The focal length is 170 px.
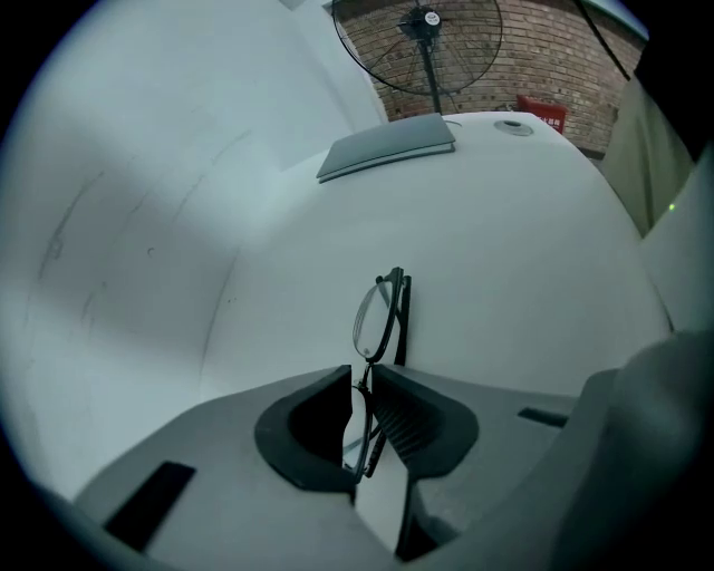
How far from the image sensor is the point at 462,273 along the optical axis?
13.3cm

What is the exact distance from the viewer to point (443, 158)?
19.9cm

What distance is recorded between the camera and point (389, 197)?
20.3cm

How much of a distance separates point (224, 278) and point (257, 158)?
288 millimetres

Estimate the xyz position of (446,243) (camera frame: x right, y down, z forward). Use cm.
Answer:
(8.6, -3.8, 14.9)

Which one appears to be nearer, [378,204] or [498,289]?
[498,289]

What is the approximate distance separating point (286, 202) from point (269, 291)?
0.648 ft

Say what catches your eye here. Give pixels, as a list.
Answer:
- glasses (380, 315)

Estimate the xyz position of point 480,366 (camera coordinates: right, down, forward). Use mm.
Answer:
(90, 62, 101)

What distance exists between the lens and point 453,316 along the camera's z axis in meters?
0.12

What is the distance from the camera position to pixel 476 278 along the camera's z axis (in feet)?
0.41

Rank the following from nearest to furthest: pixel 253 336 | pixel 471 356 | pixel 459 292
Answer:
pixel 471 356 < pixel 459 292 < pixel 253 336

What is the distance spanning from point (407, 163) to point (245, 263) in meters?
0.31

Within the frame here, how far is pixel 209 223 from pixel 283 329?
24.2 centimetres

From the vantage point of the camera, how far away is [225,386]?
181 mm

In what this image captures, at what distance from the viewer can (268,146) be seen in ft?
1.08

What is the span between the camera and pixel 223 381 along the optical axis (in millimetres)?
186

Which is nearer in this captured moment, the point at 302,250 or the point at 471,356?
the point at 471,356
